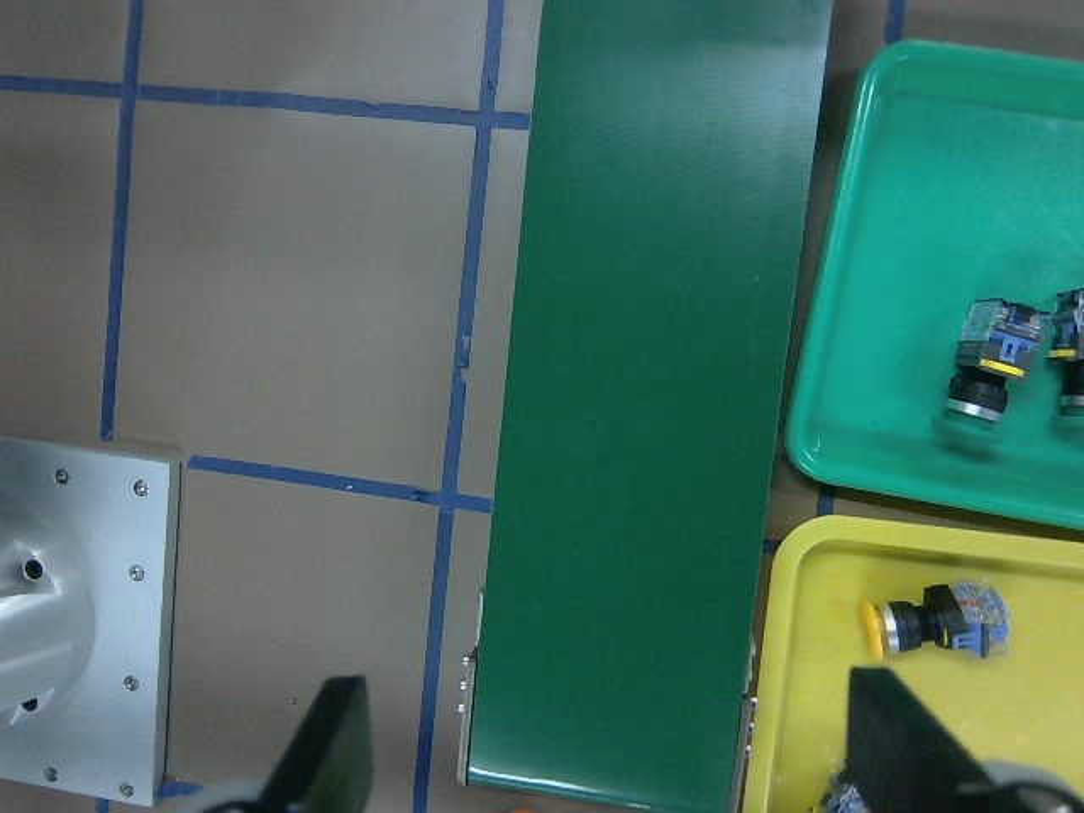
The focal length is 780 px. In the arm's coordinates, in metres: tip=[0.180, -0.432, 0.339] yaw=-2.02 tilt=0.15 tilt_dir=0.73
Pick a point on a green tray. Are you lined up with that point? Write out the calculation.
Green tray: at (957, 212)
Where the gripper would land: (637, 493)
Offset right in the image ≈ 0.187 m
Offset up in the image ≈ 0.159 m
Image right, in the arm's axes = (cos(yaw), sin(yaw)) = (cos(-2.02), sin(-2.02)) = (-0.434, -0.901)
Image up, in the arm's axes = (-sin(yaw), cos(yaw)) = (0.901, -0.434)
Move = offset right × image right + offset up × image up = 0.187 × (-0.434, -0.901) + 0.159 × (0.901, -0.434) = (0.062, -0.237) m
New position = tip + move = (0.180, -0.432) + (0.062, -0.237) = (0.242, -0.669) m
Length of the move = √(0.062² + (-0.237)²) = 0.245 m
Lined up (within 0.02 m)? 0.245 ≥ 0.02, so no
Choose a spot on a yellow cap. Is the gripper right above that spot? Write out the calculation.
Yellow cap: at (871, 617)
Where the gripper would land: (637, 493)
Offset right in the image ≈ 0.134 m
Offset up in the image ≈ -0.078 m
Image right, in the arm's axes = (cos(yaw), sin(yaw)) = (cos(-2.02), sin(-2.02)) = (-0.434, -0.901)
Image up, in the arm's axes = (-sin(yaw), cos(yaw)) = (0.901, -0.434)
Move = offset right × image right + offset up × image up = 0.134 × (-0.434, -0.901) + (-0.078) × (0.901, -0.434) = (-0.128, -0.087) m
New position = tip + move = (0.180, -0.432) + (-0.128, -0.087) = (0.052, -0.519) m
Length of the move = √((-0.128)² + (-0.087)²) = 0.155 m
Lined up (within 0.02 m)? 0.155 ≥ 0.02, so no
